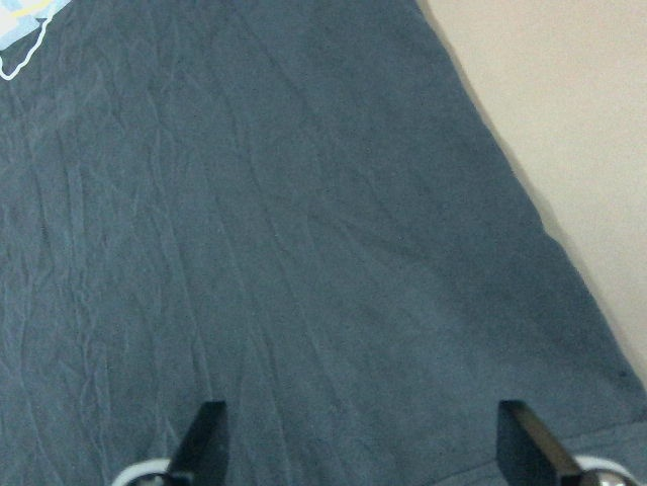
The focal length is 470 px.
whats closer to the camera pixel [355, 396] or pixel [192, 239]
Tell me briefly.
=> The nearer one is pixel [355, 396].
How far away does pixel [168, 366] sit from the point where this was shot? Tell me briefly.
=> Depth: 27.6 cm.
Depth to pixel [8, 154], please. Tell me briefly.
=> That's 36.5 cm.
Distance between pixel [192, 239] and pixel [168, 366] please
Tell me briefly.
=> 7.6 cm
Depth to pixel [279, 369], please. Tell me briefly.
=> I'd say 25.1 cm.
